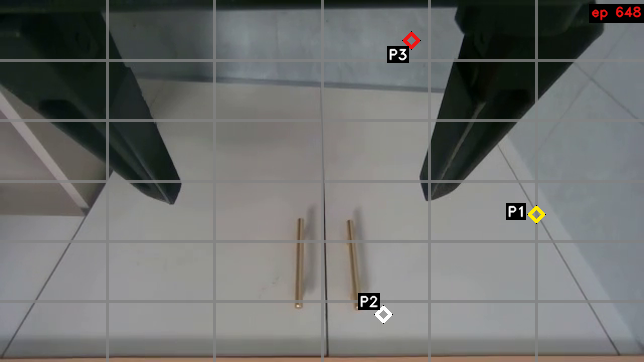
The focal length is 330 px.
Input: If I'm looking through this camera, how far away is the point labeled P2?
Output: 17.6in
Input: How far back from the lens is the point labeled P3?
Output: 33.5in
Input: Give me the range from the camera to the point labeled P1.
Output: 23.0in
